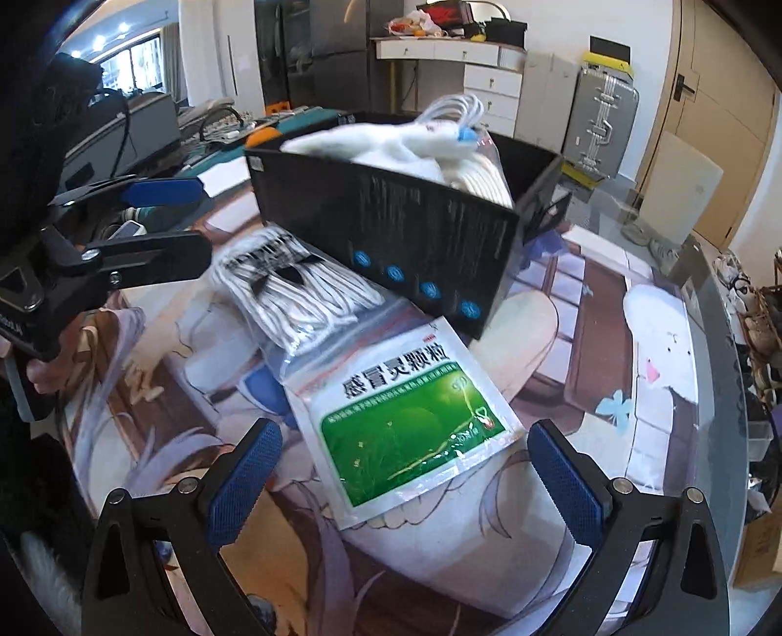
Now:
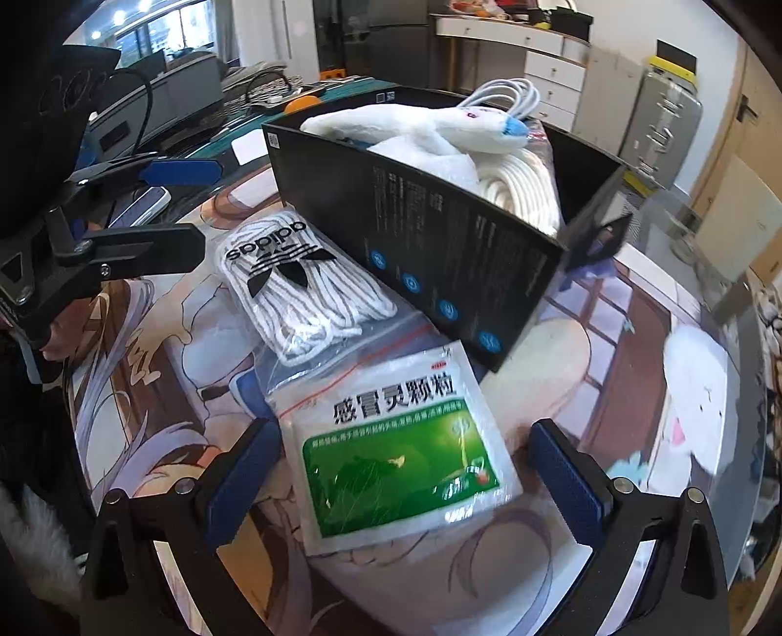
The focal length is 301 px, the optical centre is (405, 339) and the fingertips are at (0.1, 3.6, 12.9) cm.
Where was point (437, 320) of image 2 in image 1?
[421, 302]
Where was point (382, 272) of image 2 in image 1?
[367, 269]
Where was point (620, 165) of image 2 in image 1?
[559, 156]
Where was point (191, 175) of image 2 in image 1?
[177, 195]
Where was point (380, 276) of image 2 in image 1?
[365, 274]
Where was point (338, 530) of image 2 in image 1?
[367, 497]
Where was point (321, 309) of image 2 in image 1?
[320, 302]
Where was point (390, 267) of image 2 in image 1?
[374, 263]
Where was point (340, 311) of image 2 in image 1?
[337, 303]
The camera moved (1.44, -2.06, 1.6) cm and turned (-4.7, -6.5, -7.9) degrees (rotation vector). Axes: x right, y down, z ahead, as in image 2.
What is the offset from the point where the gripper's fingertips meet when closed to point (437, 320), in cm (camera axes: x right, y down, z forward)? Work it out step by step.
In image 1: (421, 302)
Lens distortion: small
Corrected for the turn = (421, 302) rotated by (4.7, 6.5, 7.9) degrees = (463, 281)
Disparity in y = 281 − 320 = -39 px
Pixels from centre = 281 − 339 = -58 px
Depth = (focal length × move down − pixels from centre × move ahead) / disparity = (301 × (-2.06) − (-58) × 1.6) / (-39) = (-620.06 − (-92.8)) / (-39) = -527.26 / (-39) = 13.5 cm
Right of the camera = (x − centre x) × depth / focal length = (437 − 405) × 13.5 / 301 = 1.4 cm
Down from the camera = (y − centre y) × depth / focal length = (320 − 339) × 13.5 / 301 = -0.9 cm
From the fingertips = (right, down, depth) − fingertips = (1.4, -0.9, 13.5) − (0.1, 3.6, 12.9) = (1.3, -4.5, 0.6) cm
Between the fingers? no
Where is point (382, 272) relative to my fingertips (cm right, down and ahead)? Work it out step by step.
In image 1: (367, 269)
Lens distortion: small
Corrected for the turn = (367, 269) rotated by (4.7, 6.5, 7.9) degrees = (413, 241)
Disparity in x = 413 − 382 = 31 px
Pixels from centre = 413 − 405 = 8 px
Depth = (focal length × move right − pixels from centre × move ahead) / disparity = (301 × 1.44 − 8 × 1.6) / 31 = (433.44 − 12.8) / 31 = 420.64 / 31 = 13.6 cm
Right of the camera = (x − centre x) × depth / focal length = (382 − 405) × 13.6 / 301 = -1.0 cm
Down from the camera = (y − centre y) × depth / focal length = (272 − 339) × 13.6 / 301 = -3.0 cm
From the fingertips = (right, down, depth) − fingertips = (-1.0, -3.0, 13.6) − (0.1, 3.6, 12.9) = (-1.1, -6.6, 0.7) cm
Between the fingers? no
